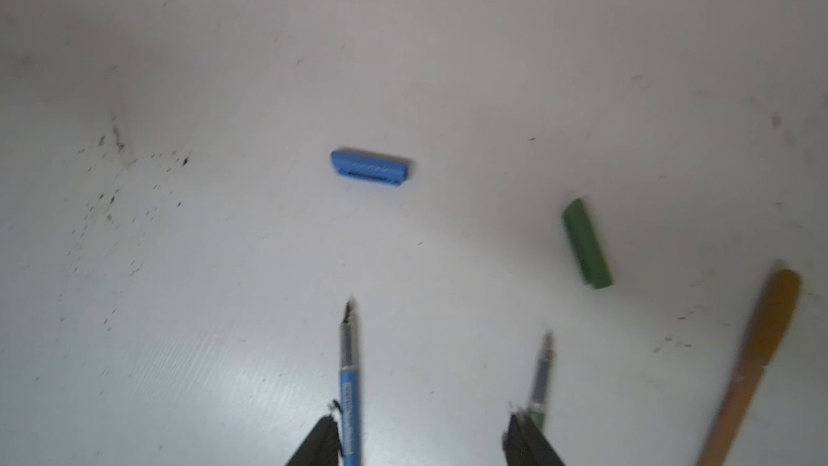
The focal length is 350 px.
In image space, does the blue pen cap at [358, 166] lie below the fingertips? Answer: No.
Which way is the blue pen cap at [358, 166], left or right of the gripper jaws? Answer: Left.
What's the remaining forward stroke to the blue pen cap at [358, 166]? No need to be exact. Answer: Approx. 7 inches.
